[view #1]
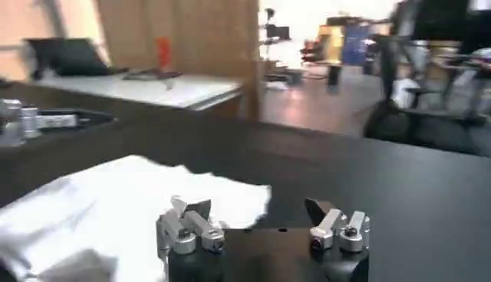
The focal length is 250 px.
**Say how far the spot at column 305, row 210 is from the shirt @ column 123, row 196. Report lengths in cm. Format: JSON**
{"estimate_cm": 24.1}

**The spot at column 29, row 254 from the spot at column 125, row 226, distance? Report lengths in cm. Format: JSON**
{"estimate_cm": 9.6}

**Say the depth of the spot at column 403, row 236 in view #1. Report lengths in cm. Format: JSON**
{"estimate_cm": 29.3}

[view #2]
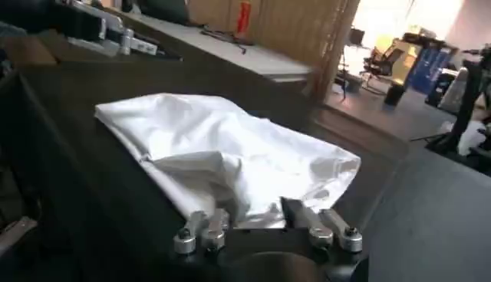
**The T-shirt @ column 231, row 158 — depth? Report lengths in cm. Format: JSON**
{"estimate_cm": 23.6}

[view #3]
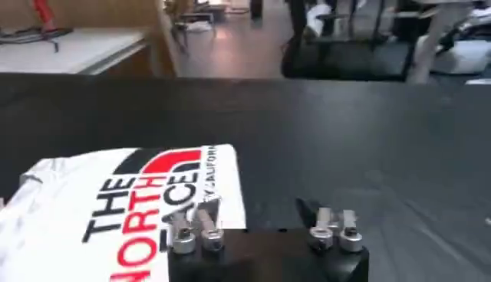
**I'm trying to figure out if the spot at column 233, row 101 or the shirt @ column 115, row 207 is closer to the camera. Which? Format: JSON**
{"estimate": "shirt @ column 115, row 207"}

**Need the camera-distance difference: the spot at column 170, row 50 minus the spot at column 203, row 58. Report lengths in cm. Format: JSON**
{"estimate_cm": -214.1}

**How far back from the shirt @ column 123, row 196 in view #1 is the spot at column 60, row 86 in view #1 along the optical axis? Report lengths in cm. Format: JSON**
{"estimate_cm": 93.1}

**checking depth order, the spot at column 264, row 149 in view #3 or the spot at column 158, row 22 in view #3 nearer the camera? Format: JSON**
{"estimate": "spot at column 264, row 149 in view #3"}

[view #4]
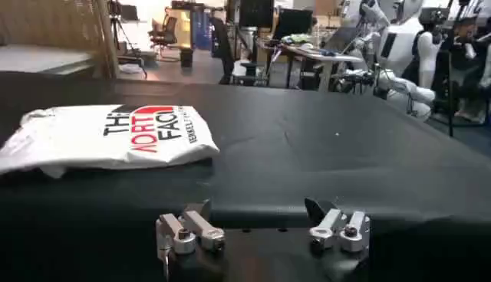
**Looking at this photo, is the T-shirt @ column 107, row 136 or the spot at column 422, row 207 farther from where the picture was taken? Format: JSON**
{"estimate": "T-shirt @ column 107, row 136"}

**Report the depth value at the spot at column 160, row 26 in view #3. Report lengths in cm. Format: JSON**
{"estimate_cm": 109.6}

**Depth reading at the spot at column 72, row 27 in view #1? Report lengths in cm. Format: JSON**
{"estimate_cm": 303.2}

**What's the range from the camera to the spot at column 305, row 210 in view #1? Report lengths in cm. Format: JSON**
{"estimate_cm": 34.1}

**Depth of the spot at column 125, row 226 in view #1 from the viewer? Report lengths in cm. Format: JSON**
{"estimate_cm": 27.3}

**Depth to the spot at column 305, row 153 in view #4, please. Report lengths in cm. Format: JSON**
{"estimate_cm": 41.8}

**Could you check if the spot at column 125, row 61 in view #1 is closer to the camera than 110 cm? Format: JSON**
{"estimate": false}

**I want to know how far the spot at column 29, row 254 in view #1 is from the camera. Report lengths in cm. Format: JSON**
{"estimate_cm": 25.5}

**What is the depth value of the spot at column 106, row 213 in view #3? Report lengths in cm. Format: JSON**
{"estimate_cm": 26.8}

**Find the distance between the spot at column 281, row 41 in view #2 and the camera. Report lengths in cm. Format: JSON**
{"estimate_cm": 156.1}

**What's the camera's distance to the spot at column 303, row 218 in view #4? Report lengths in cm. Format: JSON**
{"estimate_cm": 28.8}

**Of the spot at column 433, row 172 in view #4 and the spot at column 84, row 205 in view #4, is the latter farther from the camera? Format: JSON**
{"estimate": false}

